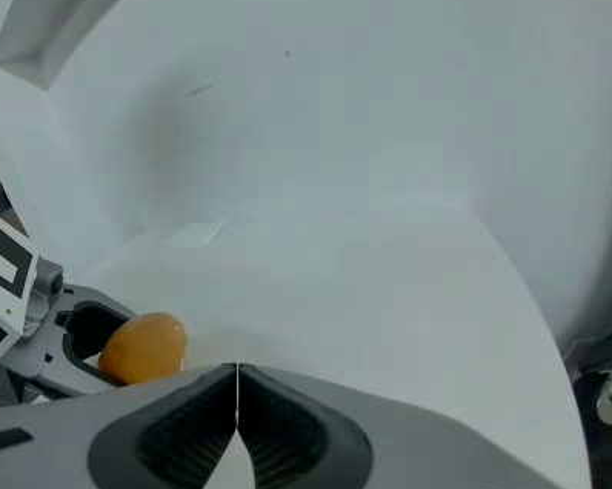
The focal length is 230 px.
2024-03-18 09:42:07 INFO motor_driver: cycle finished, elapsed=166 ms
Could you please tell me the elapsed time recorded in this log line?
The recorded elapsed time is 166 ms.
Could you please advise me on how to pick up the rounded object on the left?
Gently, with a light grip.
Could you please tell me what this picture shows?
It shows a white work surface seen from just behind a gripper's dark fingertips, with a rounded orange-yellow object beside another grey gripper on the left.
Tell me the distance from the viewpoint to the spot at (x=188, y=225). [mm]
531 millimetres.
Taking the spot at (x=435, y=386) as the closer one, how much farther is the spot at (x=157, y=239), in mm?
338 millimetres.
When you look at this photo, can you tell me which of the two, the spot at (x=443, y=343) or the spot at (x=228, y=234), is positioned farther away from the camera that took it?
The spot at (x=228, y=234).
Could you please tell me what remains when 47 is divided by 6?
A remainder of 5.
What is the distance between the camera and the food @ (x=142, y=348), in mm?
139 millimetres.
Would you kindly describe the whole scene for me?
A mostly empty white surface stretches out in front of plain, pale walls with a few small dark marks. At the bottom are a gripper's two dark, textured fingertips in a grey housing. On the left, a second grey device with a black-and-white marker is next to a smooth orange-yellow object.
